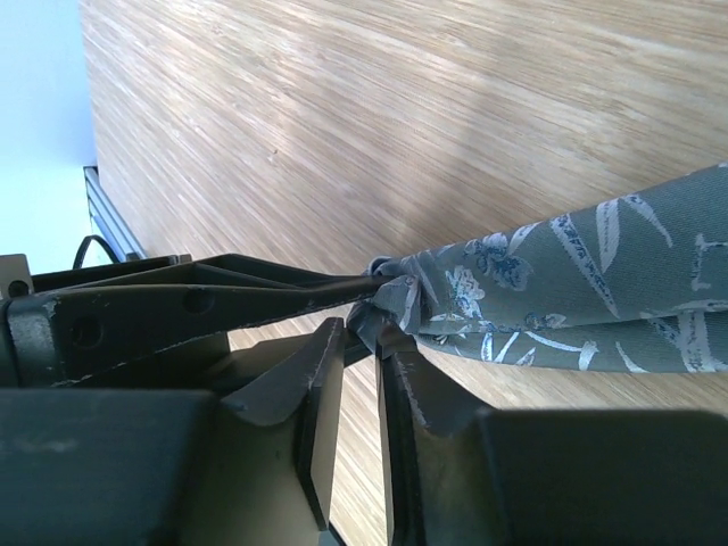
Query: What's the fingertip-to-target distance if the target is the fabric @ (610, 287) in centimetres?
Result: The gap is 8 cm.
